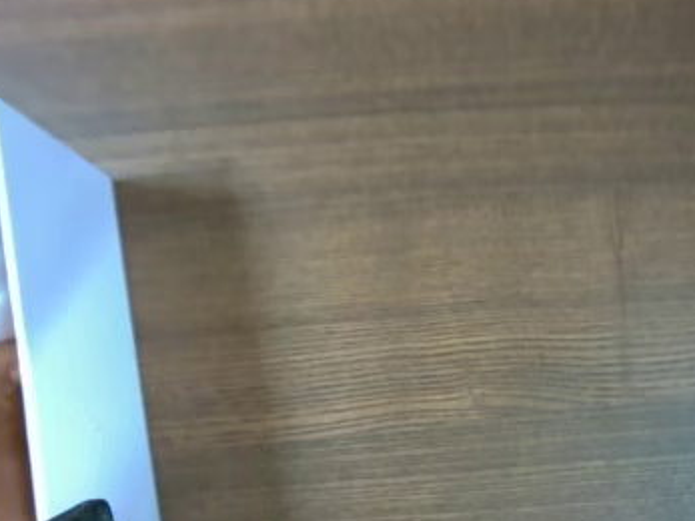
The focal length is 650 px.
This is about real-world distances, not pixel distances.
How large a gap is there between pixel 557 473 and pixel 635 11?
0.236m

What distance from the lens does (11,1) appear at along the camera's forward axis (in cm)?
35.6

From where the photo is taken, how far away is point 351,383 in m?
0.298

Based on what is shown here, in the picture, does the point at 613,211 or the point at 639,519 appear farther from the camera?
the point at 613,211

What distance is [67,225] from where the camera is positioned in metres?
0.272

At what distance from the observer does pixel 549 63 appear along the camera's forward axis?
1.055 feet

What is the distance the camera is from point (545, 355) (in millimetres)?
291

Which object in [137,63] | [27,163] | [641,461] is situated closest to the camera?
[27,163]

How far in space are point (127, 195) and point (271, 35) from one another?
10.5 centimetres

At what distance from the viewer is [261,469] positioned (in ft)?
0.965

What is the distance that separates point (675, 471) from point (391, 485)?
0.131 meters

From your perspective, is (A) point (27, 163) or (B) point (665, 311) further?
(B) point (665, 311)

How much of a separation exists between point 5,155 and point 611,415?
26.2 cm

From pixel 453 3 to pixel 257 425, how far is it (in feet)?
0.751

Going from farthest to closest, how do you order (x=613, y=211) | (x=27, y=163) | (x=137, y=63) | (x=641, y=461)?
1. (x=137, y=63)
2. (x=613, y=211)
3. (x=641, y=461)
4. (x=27, y=163)

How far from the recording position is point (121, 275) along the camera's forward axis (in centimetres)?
31.5

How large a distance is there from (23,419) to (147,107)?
16.0cm

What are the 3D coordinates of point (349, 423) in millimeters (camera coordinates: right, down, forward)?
(2, 74, 294)

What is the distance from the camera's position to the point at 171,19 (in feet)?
1.134

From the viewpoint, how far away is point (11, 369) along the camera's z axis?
255 millimetres

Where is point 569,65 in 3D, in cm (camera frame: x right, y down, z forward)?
(11.3, -9.9, 32.0)

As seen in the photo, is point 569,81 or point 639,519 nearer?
point 639,519

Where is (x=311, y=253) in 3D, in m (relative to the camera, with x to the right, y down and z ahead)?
(-0.016, -0.003, 0.313)
